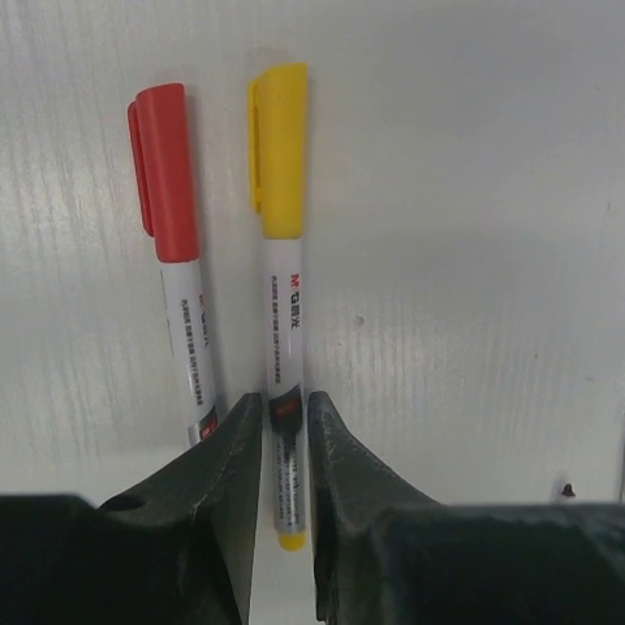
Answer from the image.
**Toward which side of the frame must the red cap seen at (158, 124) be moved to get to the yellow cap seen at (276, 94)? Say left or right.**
right

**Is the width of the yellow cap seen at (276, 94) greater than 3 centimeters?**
No

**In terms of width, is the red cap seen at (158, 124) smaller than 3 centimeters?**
Yes

